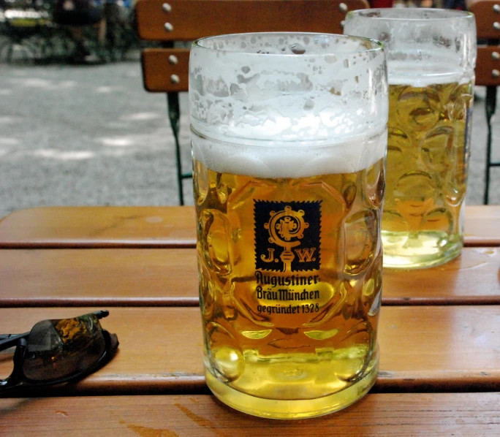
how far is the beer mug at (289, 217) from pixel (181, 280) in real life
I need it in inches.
Approx. 9.4 inches
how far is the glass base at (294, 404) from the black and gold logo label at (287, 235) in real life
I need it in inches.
Approx. 4.0 inches
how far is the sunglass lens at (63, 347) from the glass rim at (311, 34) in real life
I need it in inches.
Approx. 9.4 inches
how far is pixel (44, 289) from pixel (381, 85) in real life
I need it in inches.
Approx. 12.6 inches
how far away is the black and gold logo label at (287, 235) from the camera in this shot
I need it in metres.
Approx. 0.491 metres
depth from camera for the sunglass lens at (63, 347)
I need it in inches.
Approx. 23.0 inches
